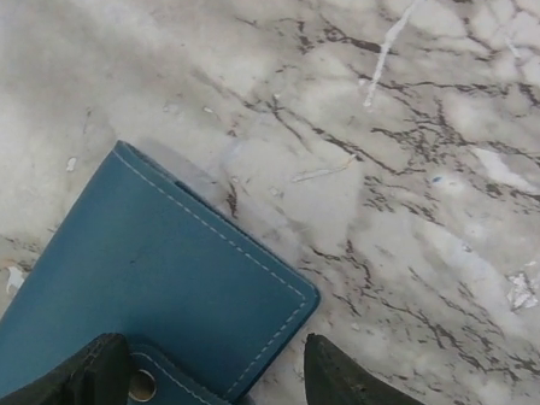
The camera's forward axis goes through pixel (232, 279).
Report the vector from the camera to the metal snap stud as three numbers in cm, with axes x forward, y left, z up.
15.3, 2.6, -3.0
